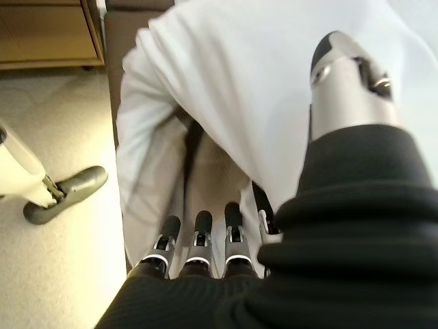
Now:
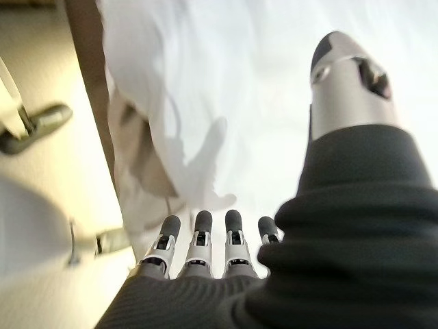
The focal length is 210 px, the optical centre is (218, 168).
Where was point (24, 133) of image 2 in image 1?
[54, 200]
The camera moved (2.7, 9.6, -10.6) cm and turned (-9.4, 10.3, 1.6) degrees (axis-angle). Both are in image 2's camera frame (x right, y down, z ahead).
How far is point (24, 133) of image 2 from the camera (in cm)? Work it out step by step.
Match in image 1: (54, 200)
Lens distortion: small
With the camera's turn undone = (54, 200) rotated by (9.4, -10.3, -1.6) degrees = (-14, 174)
Parallax in y = 174 - 133 = 41 px
Pixels from centre = 174 - 168 = 6 px
Depth = (focal length × move down - pixels from centre × move ahead) / parallax = (210 × 9.6 - 6 × (-10.6)) / 41 = (2016 - (-63.6)) / 41 = 2079.6 / 41 = 50.7 cm
